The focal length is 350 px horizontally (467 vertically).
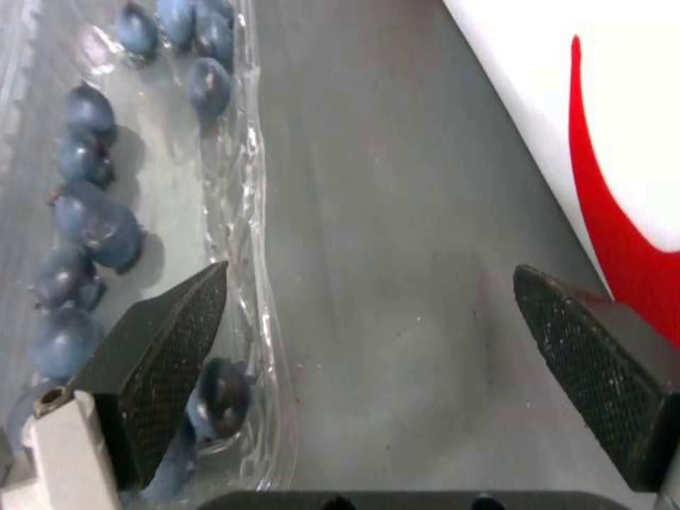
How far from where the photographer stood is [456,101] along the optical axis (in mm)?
164

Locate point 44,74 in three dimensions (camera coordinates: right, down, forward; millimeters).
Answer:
(-153, -72, 177)

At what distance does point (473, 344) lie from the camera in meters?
0.124

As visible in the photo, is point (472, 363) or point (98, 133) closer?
point (472, 363)

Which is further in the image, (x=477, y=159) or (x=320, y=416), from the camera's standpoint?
(x=477, y=159)

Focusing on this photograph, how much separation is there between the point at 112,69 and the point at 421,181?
0.163 meters

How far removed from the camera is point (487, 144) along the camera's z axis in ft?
0.507

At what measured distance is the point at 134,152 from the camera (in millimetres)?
159

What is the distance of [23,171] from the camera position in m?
0.158

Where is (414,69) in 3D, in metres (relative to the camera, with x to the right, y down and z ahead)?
(0.037, -0.071, 0.173)

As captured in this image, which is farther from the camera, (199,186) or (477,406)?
(199,186)

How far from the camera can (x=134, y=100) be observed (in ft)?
0.557

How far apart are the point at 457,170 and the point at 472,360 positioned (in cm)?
6.3

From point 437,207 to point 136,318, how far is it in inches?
4.40

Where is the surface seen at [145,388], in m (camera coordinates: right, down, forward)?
(-0.041, 0.020, 0.072)

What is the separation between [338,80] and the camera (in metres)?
0.172

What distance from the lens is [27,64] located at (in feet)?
0.590

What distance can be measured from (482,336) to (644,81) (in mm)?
72

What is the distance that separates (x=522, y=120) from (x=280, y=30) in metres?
0.127

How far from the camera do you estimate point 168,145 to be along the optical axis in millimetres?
160

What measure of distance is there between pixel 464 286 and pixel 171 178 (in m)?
0.129
